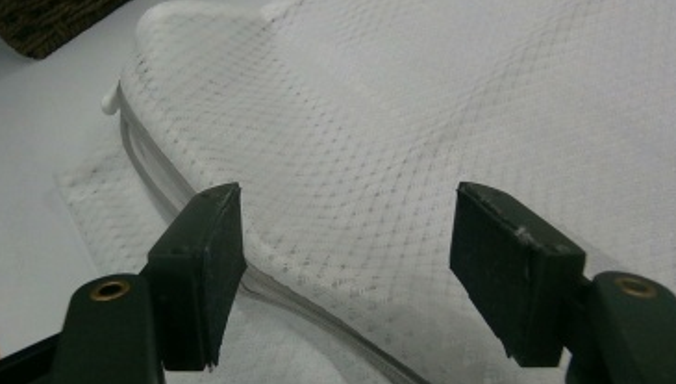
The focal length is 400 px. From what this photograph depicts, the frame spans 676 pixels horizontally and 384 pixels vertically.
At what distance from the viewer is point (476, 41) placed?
0.215 metres

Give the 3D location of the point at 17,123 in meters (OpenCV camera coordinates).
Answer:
(-0.203, -0.044, 0.248)

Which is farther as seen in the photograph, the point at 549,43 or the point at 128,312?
the point at 549,43

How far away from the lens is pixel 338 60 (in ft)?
0.738

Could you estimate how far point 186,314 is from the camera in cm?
6.9

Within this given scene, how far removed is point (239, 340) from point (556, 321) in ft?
0.391

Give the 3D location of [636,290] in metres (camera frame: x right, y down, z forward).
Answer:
(0.050, 0.016, 0.068)

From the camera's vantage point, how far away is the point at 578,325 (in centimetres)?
6.9

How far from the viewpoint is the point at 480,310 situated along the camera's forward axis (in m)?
0.090

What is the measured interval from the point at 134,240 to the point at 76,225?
0.126 feet

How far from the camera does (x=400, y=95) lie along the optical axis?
20.6 cm

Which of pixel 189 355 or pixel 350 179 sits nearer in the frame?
pixel 189 355

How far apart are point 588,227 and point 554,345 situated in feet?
0.331

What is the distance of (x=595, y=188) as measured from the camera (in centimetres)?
16.5

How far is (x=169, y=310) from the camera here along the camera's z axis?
0.226 ft

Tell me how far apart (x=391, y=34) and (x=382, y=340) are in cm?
17.0

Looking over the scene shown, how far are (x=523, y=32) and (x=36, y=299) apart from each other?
0.275 m

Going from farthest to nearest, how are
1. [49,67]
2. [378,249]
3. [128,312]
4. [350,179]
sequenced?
[49,67] > [350,179] > [378,249] > [128,312]

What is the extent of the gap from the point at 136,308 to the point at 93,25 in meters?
0.296

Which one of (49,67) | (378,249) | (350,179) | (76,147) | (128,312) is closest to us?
(128,312)

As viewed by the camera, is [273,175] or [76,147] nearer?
[273,175]

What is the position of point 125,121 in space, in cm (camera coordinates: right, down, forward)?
(-10.4, -3.4, 19.3)

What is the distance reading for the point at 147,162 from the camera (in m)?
0.185
